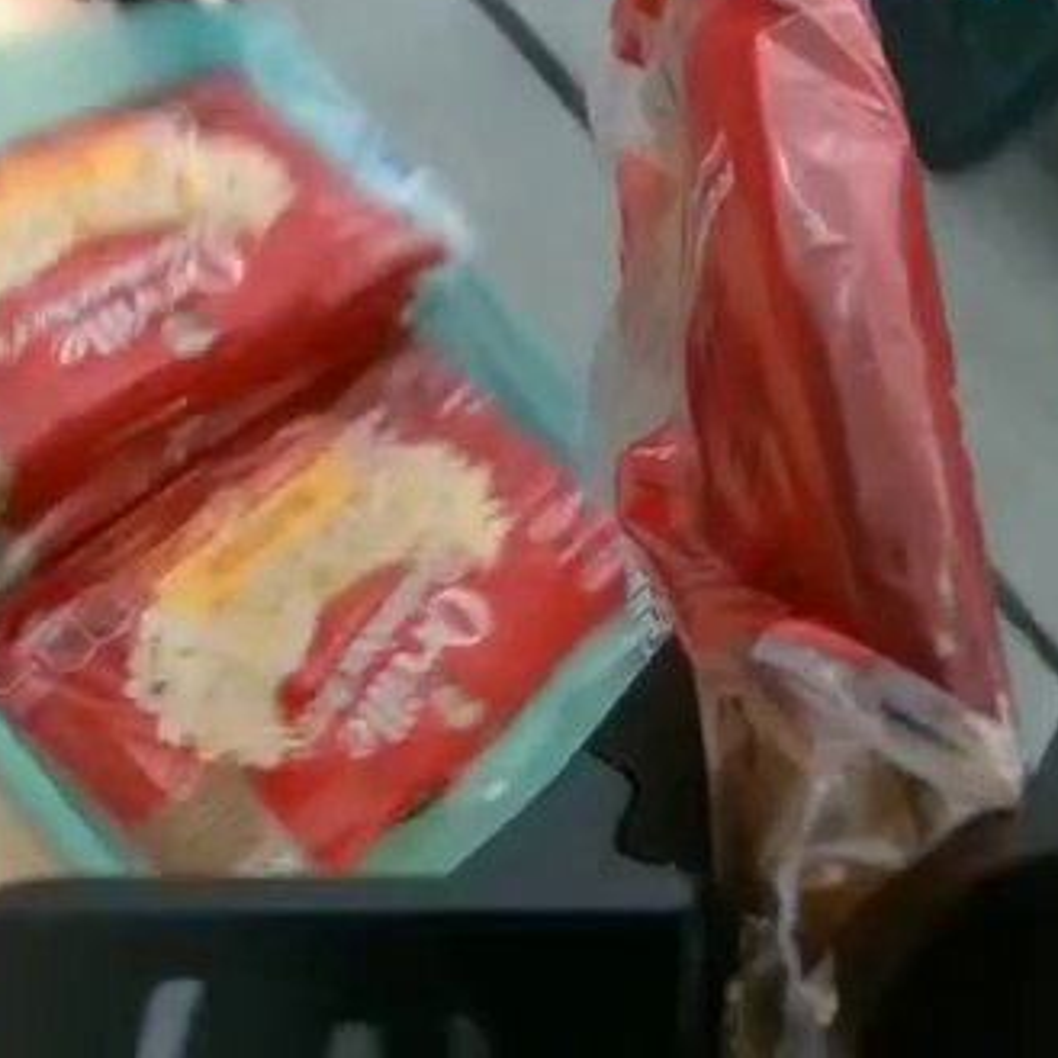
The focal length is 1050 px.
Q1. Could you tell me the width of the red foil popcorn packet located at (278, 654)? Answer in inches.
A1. 5.8 inches

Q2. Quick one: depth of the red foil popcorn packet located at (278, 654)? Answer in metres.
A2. 0.258 metres

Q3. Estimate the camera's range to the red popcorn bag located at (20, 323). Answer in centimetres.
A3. 26.3 centimetres

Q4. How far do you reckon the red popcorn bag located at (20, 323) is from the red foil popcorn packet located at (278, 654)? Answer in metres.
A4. 0.107 metres

